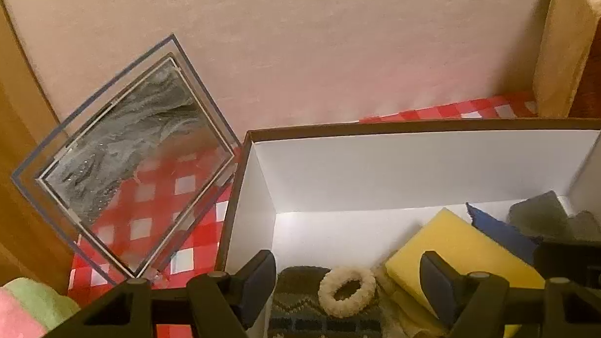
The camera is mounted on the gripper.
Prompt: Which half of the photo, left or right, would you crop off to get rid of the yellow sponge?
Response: Right.

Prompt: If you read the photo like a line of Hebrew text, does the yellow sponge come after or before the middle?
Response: Before.

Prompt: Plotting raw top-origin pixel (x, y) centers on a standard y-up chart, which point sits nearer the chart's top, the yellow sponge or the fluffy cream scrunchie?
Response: The fluffy cream scrunchie.

